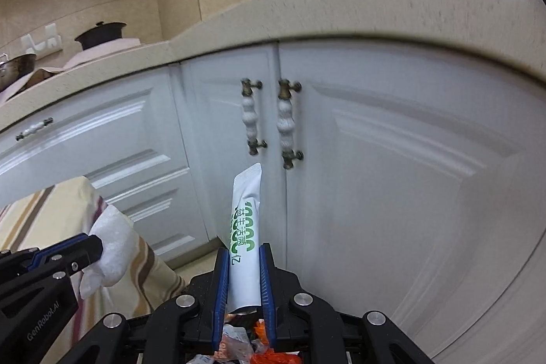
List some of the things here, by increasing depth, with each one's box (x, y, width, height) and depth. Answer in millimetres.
- clear plastic wrapper: [252, 339, 17, 15], 370 mm
- white kitchen cabinet: [180, 45, 106, 222], 503 mm
- black cooking pot: [75, 21, 51, 29], 575 mm

